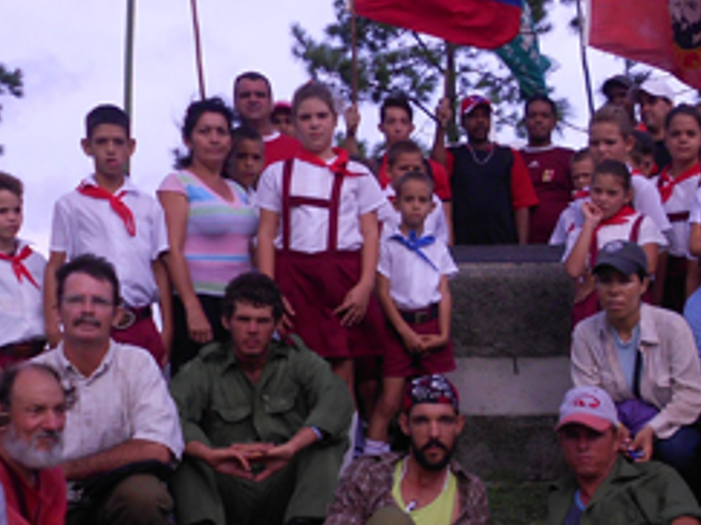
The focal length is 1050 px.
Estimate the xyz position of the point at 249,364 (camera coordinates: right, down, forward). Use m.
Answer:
(-0.45, 0.47, 4.93)

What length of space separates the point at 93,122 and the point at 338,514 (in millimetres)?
2394

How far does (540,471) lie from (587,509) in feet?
6.87

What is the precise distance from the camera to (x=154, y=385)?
4.56 m

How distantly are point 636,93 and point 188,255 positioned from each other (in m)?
4.27

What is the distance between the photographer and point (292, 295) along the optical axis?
18.2 feet

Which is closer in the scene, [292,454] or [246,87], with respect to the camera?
[292,454]

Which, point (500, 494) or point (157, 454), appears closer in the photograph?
point (157, 454)

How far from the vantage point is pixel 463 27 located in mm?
7673

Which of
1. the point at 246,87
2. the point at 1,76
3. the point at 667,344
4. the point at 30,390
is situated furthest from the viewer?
the point at 1,76

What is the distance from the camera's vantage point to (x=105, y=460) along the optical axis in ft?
14.4

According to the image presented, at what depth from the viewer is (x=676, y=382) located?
4.55 metres

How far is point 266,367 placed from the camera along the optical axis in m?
4.95

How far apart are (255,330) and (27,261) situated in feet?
4.18

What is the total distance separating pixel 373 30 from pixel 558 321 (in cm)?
1054

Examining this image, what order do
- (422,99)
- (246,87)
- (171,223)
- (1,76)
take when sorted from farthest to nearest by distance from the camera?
(1,76) → (422,99) → (246,87) → (171,223)

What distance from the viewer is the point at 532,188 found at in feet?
23.9

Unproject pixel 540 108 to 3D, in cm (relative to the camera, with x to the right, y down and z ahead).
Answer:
(135, -109, 741)

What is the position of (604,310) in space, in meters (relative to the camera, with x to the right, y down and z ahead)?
(1.18, 0.22, 4.78)

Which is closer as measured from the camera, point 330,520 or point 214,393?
point 330,520

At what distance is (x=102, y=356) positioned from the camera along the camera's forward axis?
179 inches

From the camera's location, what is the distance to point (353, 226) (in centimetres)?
562

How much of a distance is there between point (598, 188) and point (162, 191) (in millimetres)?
2223
